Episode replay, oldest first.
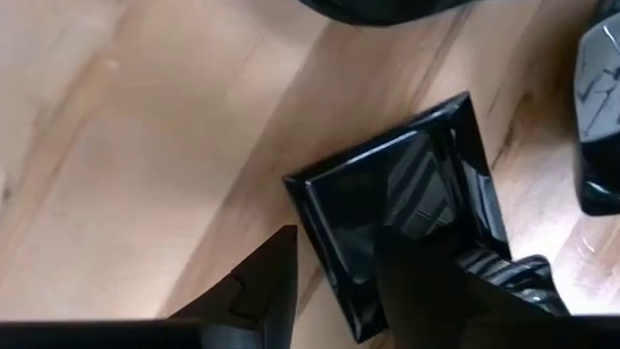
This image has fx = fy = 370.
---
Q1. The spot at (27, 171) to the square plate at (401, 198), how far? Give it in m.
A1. 0.111m

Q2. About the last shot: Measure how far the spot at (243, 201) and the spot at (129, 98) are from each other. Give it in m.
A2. 0.046m

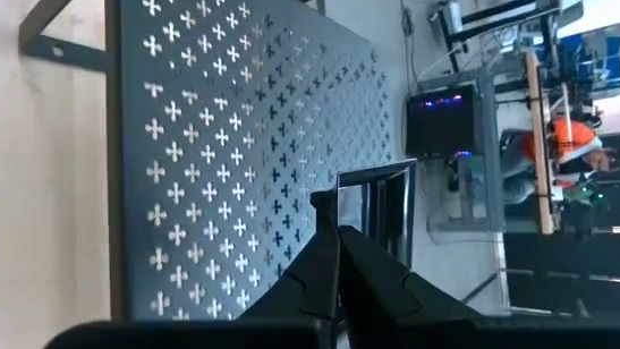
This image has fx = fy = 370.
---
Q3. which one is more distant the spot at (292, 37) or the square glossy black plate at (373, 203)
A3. The spot at (292, 37)

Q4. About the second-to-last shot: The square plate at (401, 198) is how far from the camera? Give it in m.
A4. 0.115m

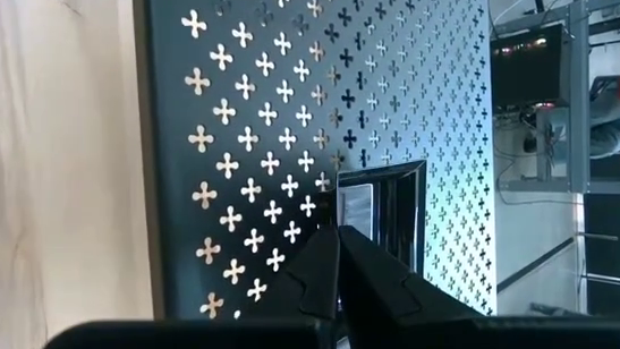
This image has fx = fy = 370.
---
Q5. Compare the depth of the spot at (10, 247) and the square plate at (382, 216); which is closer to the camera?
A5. The square plate at (382, 216)

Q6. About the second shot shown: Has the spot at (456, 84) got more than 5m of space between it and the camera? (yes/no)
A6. No

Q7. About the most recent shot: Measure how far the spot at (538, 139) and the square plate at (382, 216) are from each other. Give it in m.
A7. 2.906m

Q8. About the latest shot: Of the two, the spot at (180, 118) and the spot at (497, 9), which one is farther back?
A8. The spot at (497, 9)

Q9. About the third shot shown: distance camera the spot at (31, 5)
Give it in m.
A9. 0.185m

